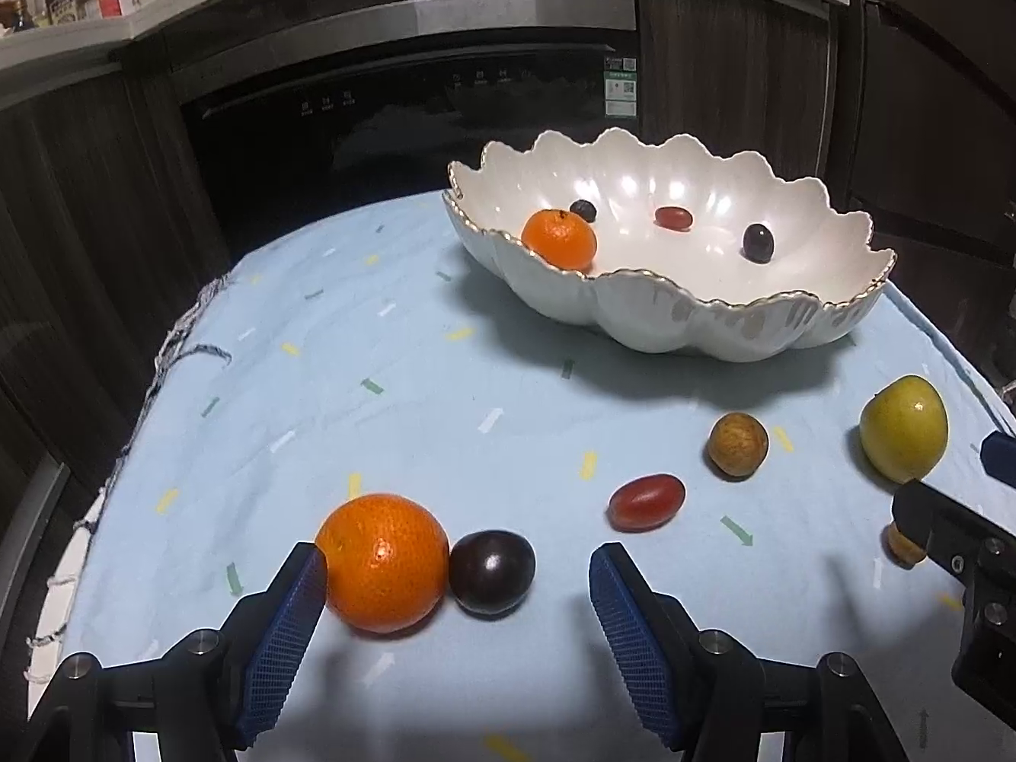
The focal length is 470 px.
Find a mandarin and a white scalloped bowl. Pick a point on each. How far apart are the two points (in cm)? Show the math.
Mandarin: pixel (384, 548), depth ~ 13.1 cm
White scalloped bowl: pixel (659, 290), depth ~ 15.4 cm
Difference in the image plane ~ 12.6 cm
Depth difference = 15.4 - 13.1 = 2.3 cm
Distance = sqrt(difference in the image plane**2 + depth difference**2) = sqrt(12.6**2 + 2.3**2) = 12.8 cm
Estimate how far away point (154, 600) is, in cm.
15.5
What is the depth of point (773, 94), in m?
0.410
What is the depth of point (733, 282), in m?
0.256
